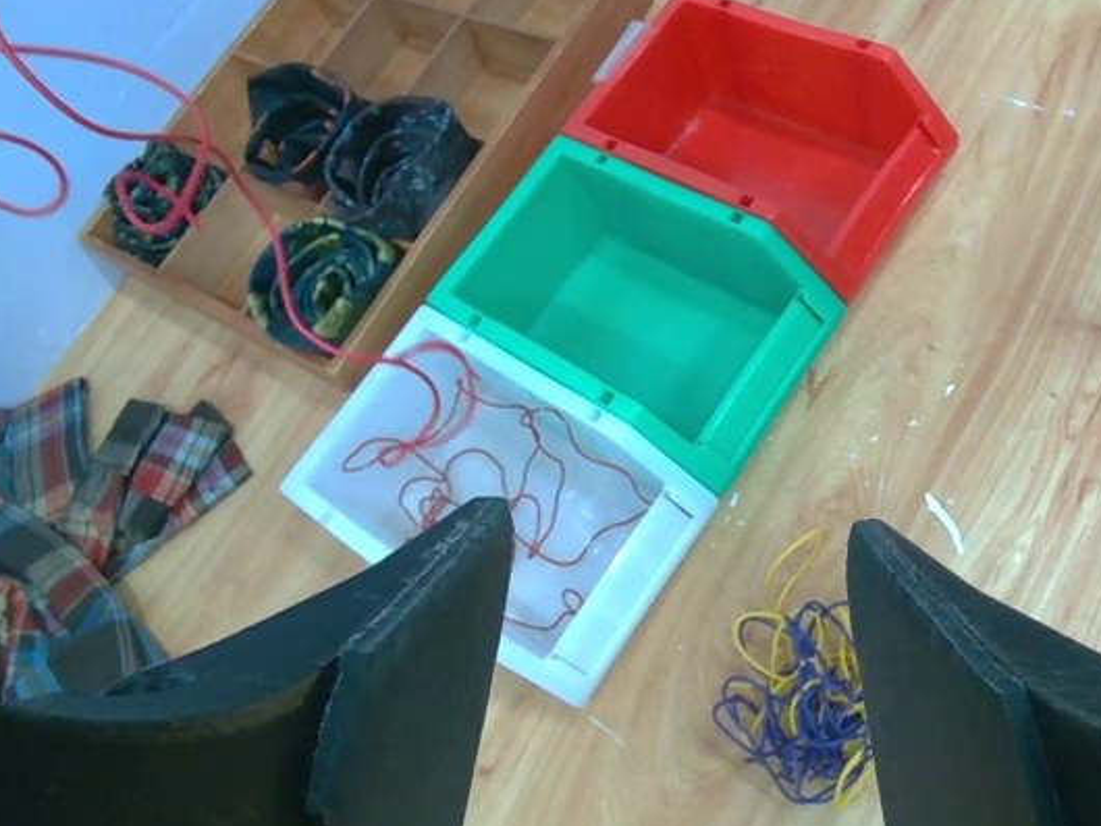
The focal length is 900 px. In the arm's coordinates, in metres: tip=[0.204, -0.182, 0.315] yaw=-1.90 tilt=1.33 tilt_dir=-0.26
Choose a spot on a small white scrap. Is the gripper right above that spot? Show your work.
Small white scrap: pixel (942, 515)
Spot straight below the gripper: (857, 733)
Error right in the image: about 0.048 m
Error up in the image: about 0.102 m
Image right, in the arm's axes = (cos(yaw), sin(yaw)) = (cos(-1.90), sin(-1.90)) = (-0.323, -0.946)
Image up, in the arm's axes = (-sin(yaw), cos(yaw)) = (0.946, -0.323)
Move = error right * image right + error up * image up = 0.048 * (-0.323, -0.946) + 0.102 * (0.946, -0.323) = (0.081, -0.078) m
Target = tip + move = (0.204, -0.182) + (0.081, -0.078) = (0.285, -0.260) m
Length of the move = sqrt(0.081^2 + (-0.078)^2) = 0.112 m
Lined up (within 0.02 m)? 0.112 >= 0.02, so no
